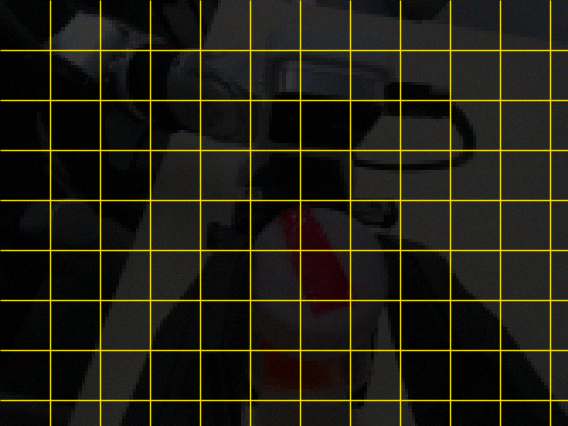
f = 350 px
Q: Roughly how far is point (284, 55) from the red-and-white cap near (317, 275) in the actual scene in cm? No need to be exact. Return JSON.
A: {"answer_cm": 8}
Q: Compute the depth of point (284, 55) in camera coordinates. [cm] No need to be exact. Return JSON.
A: {"answer_cm": 12}
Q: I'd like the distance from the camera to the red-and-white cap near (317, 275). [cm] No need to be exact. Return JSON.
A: {"answer_cm": 9}
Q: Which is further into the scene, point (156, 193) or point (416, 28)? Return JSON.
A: {"answer": "point (416, 28)"}
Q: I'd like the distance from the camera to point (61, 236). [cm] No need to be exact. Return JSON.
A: {"answer_cm": 41}
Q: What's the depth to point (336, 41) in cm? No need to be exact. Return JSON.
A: {"answer_cm": 12}
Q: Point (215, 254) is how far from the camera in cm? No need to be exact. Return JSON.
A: {"answer_cm": 8}
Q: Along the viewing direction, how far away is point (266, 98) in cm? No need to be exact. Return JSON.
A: {"answer_cm": 13}
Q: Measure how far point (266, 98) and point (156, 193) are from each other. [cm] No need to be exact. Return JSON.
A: {"answer_cm": 24}
